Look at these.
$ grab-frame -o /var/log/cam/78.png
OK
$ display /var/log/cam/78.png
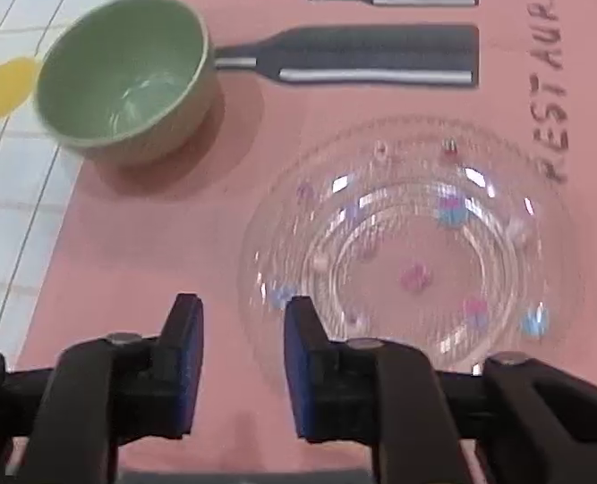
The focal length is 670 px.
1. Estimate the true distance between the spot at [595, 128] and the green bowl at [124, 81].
Somewhere around 251 mm.
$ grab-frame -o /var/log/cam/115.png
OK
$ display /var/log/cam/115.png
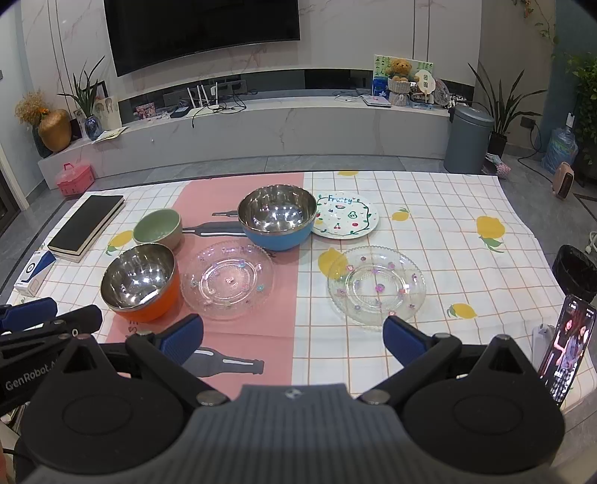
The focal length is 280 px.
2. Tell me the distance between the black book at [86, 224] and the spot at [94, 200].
110 mm
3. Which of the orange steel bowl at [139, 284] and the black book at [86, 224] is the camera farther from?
That's the black book.
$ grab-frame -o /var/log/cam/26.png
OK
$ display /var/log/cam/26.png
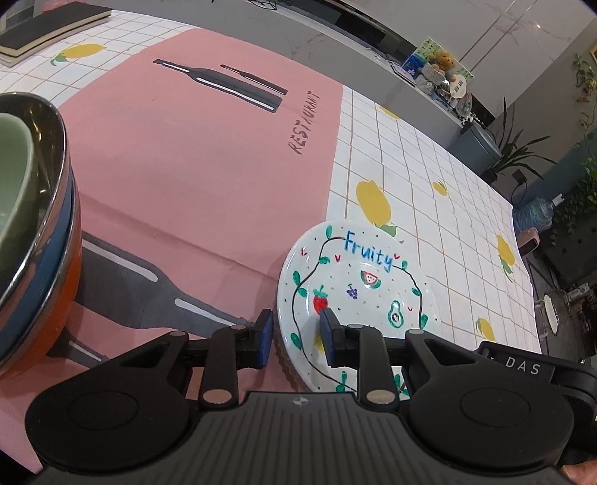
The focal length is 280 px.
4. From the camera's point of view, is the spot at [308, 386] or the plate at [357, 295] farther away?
It would be the plate at [357, 295].
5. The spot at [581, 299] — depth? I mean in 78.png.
Depth: 271 mm.
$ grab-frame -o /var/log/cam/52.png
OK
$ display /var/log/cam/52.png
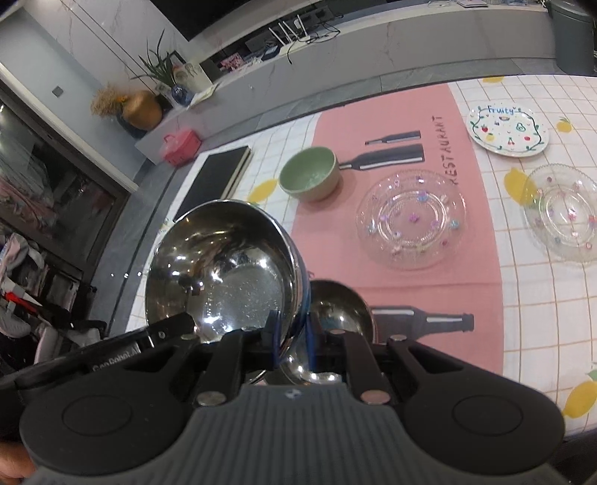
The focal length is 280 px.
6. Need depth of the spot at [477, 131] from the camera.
Its depth is about 336 mm.
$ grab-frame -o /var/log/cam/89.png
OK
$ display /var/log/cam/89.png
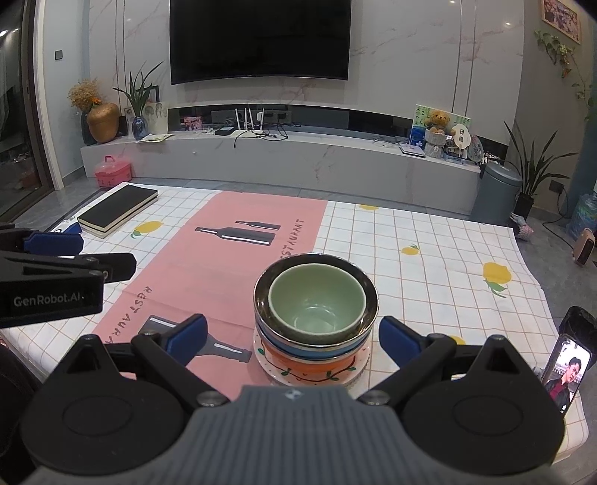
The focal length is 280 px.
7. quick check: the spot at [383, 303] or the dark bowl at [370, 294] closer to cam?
The dark bowl at [370, 294].
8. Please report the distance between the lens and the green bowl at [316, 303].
Approximately 310 mm.
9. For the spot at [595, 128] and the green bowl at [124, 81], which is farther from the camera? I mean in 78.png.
The green bowl at [124, 81] is further.
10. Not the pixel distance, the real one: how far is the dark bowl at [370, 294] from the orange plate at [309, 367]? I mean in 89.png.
Close to 96 mm.
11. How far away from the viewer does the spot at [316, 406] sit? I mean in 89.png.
Maybe 52 mm.
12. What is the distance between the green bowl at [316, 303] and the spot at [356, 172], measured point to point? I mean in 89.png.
Just about 1400 mm.
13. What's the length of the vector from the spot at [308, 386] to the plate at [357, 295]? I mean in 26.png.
77 mm or so.
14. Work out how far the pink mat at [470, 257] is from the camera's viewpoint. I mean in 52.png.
The pink mat at [470, 257] sits about 277 mm away.
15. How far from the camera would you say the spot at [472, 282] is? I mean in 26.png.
The camera is 319 mm from the spot at [472, 282].
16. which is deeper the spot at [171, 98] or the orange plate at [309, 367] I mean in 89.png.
The spot at [171, 98] sits farther back.
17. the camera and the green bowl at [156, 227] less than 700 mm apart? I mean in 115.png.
yes
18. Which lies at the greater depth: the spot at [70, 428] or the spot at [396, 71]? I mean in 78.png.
The spot at [396, 71] lies farther out.
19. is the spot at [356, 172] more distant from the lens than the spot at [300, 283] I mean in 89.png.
yes
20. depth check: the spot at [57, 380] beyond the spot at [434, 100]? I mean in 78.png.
no
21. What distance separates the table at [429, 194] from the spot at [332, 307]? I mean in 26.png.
The distance is about 280 mm.
